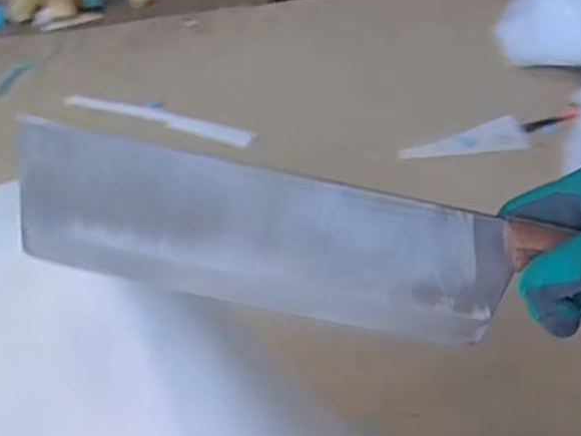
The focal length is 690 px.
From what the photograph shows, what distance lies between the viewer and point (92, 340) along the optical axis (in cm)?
57.8

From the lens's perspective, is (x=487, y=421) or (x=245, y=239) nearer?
(x=245, y=239)

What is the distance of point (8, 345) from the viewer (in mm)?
570

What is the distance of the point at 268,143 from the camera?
210.6 cm

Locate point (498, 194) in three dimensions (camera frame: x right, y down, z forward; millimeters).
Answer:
(585, -65, 1907)

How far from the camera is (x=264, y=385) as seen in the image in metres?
0.603

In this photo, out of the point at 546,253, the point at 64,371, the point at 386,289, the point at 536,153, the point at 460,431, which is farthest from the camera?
the point at 536,153

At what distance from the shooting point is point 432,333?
45.6 cm

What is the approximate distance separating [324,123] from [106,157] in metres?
1.840

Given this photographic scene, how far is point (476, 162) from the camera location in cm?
191.4

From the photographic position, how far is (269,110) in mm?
2216

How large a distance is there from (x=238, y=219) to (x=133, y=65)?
1923mm

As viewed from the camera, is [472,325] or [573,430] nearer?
[472,325]

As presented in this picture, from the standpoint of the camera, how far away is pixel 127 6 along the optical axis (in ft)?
9.096

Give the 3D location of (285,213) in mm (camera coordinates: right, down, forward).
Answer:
(-3, -2, 415)

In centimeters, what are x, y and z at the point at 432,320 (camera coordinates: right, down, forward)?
(9.3, 6.7, 44.9)

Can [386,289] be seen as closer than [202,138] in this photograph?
Yes

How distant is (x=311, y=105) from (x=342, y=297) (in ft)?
6.031

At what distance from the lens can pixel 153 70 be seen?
2.237m

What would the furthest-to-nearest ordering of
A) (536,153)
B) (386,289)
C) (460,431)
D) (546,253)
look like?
1. (536,153)
2. (460,431)
3. (386,289)
4. (546,253)

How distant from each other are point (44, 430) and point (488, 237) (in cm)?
37.0

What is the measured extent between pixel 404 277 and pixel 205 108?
190.9 cm

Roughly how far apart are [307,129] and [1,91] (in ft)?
2.955
